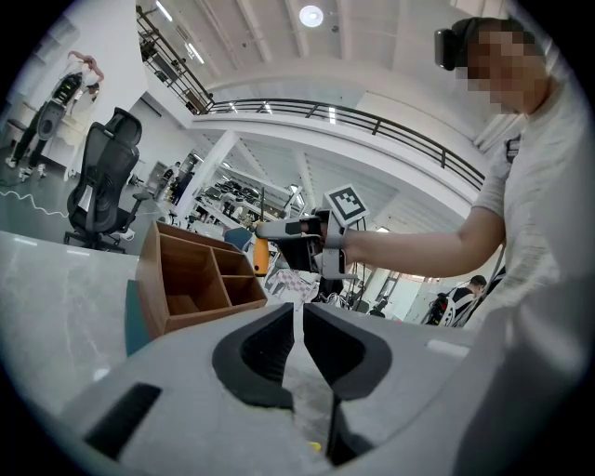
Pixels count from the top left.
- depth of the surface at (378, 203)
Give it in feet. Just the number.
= 10
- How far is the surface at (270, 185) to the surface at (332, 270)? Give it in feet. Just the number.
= 7
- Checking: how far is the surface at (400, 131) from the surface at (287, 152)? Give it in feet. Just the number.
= 8
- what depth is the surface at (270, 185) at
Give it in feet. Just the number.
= 7
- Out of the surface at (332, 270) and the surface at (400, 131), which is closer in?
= surface at (332, 270)
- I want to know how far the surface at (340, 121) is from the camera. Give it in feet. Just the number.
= 7
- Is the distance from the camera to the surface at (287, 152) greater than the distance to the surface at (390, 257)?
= yes
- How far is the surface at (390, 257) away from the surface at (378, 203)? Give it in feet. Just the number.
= 11
